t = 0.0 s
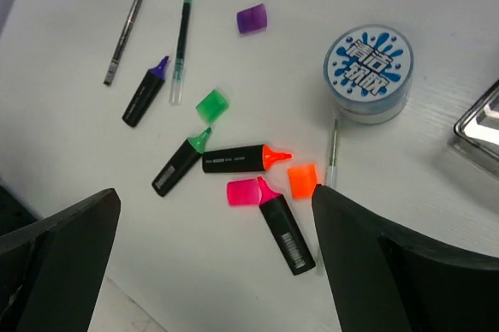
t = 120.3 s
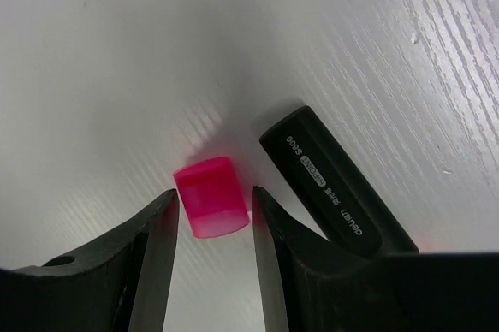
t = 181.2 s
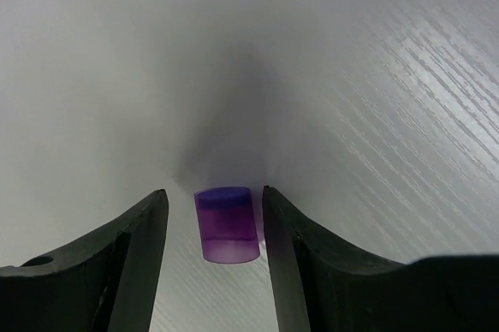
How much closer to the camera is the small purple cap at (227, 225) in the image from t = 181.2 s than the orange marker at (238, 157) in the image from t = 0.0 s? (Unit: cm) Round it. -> 21 cm
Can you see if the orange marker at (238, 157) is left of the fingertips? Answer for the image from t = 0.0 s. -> Nope
